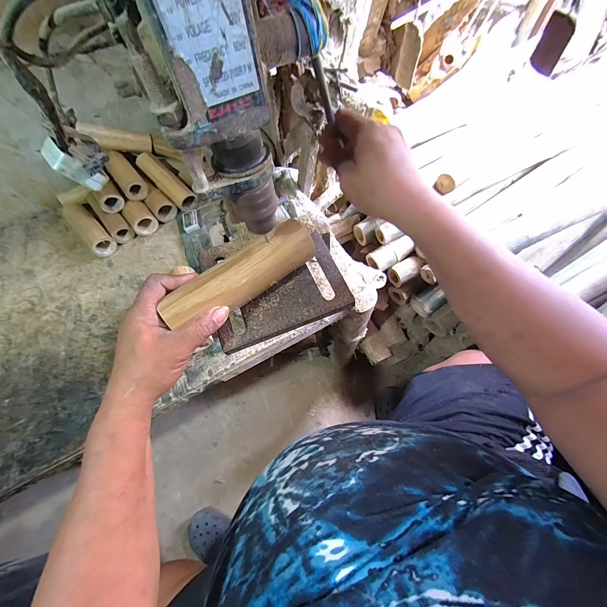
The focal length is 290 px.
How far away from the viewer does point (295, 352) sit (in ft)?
3.432

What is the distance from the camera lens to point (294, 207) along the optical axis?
0.697 m

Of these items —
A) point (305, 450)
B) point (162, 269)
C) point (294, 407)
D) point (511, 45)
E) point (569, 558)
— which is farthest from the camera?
point (511, 45)

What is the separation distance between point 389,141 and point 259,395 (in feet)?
3.030

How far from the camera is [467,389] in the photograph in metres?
0.515

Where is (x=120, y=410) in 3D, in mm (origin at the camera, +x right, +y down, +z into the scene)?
(-164, 96, 261)

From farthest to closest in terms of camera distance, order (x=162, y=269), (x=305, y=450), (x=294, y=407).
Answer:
(x=294, y=407) → (x=162, y=269) → (x=305, y=450)

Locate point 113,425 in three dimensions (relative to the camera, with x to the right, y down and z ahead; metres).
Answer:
(-0.168, 0.107, 0.256)

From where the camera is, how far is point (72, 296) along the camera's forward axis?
2.136ft

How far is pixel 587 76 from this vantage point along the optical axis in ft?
3.651

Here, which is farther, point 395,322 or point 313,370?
point 313,370

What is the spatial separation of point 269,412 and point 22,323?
70.3 centimetres

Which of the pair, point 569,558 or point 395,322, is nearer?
point 569,558

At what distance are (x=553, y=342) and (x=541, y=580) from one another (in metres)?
0.175

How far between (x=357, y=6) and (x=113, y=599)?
89.6 cm

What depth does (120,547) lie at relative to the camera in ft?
0.782

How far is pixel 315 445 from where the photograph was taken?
0.367 metres

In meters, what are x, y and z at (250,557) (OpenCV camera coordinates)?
(-0.055, 0.261, 0.299)

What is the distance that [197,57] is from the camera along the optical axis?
15.5cm

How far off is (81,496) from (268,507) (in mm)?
180

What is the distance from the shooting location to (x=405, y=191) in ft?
0.893

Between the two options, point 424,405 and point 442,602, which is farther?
point 424,405

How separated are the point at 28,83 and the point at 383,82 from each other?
113.8cm
